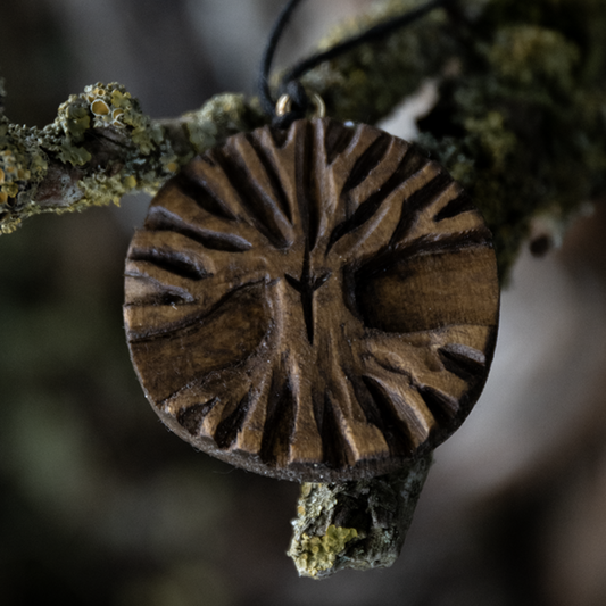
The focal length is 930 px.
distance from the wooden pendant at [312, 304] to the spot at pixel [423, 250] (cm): 1.3
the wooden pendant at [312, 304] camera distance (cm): 9.7
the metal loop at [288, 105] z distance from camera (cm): 10.9
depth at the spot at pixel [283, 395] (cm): 9.5
